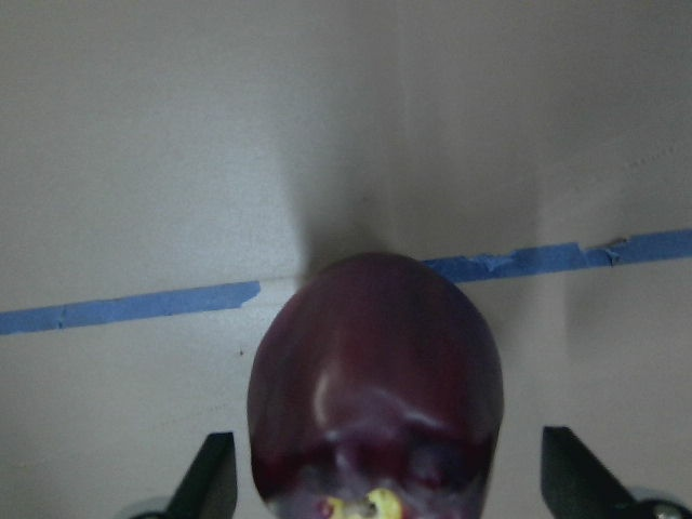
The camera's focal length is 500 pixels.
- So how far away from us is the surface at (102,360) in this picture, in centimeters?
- 20.1 centimeters.
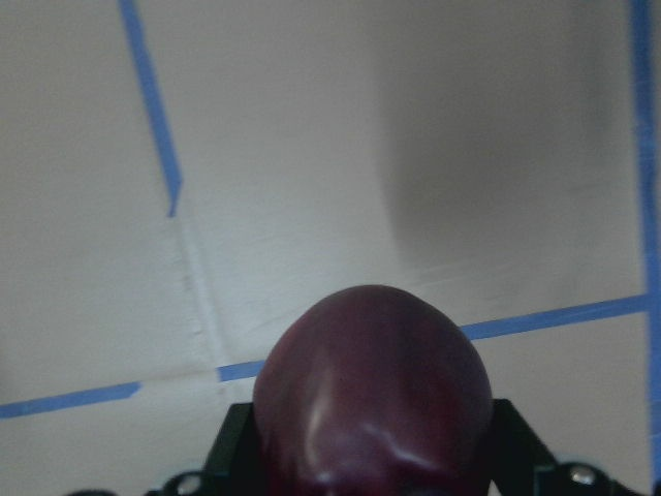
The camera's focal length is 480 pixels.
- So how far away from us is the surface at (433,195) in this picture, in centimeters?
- 25.5 centimeters.
